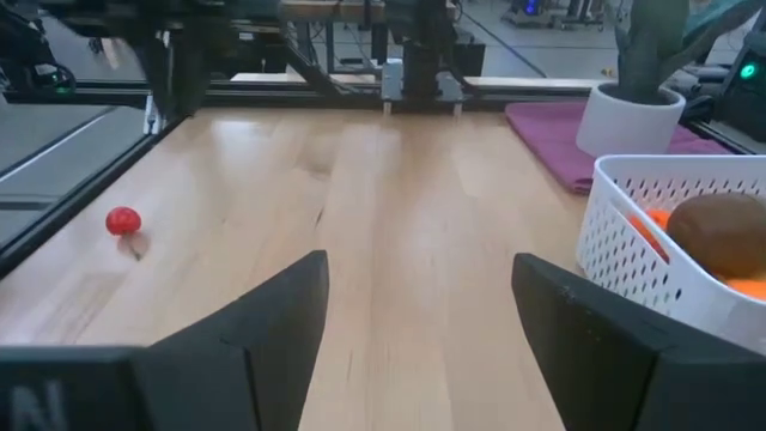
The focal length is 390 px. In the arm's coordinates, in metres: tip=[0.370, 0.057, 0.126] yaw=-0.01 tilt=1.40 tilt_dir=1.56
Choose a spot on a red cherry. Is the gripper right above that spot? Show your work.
Red cherry: at (123, 219)
Spot straight below the gripper: below the image
Gap right in the image ≈ -0.228 m
Gap up in the image ≈ 0.194 m
Image right, in the arm's axes = (cos(yaw), sin(yaw)) = (cos(-0.01), sin(-0.01)) = (1.000, -0.010)
Image up, in the arm's axes = (-sin(yaw), cos(yaw)) = (0.010, 1.000)
Move = gap right × image right + gap up × image up = -0.228 × (1.000, -0.010) + 0.194 × (0.010, 1.000) = (-0.226, 0.196) m
Target = tip + move = (0.370, 0.057) + (-0.226, 0.196) = (0.144, 0.253) m
Length of the move = √((-0.226)² + 0.196²) = 0.299 m
Lined up (within 0.02 m)? 0.299 ≥ 0.02, so no
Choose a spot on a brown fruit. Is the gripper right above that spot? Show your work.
Brown fruit: at (716, 223)
Spot straight below the gripper: below the image
Gap right in the image ≈ 0.190 m
Gap up in the image ≈ 0.111 m
Image right, in the arm's axes = (cos(yaw), sin(yaw)) = (cos(-0.01), sin(-0.01)) = (1.000, -0.010)
Image up, in the arm's axes = (-sin(yaw), cos(yaw)) = (0.010, 1.000)
Move = gap right × image right + gap up × image up = 0.190 × (1.000, -0.010) + 0.111 × (0.010, 1.000) = (0.191, 0.109) m
Target = tip + move = (0.370, 0.057) + (0.191, 0.109) = (0.561, 0.166) m
Length of the move = √(0.191² + 0.109²) = 0.220 m
Lined up (within 0.02 m)? 0.220 ≥ 0.02, so no
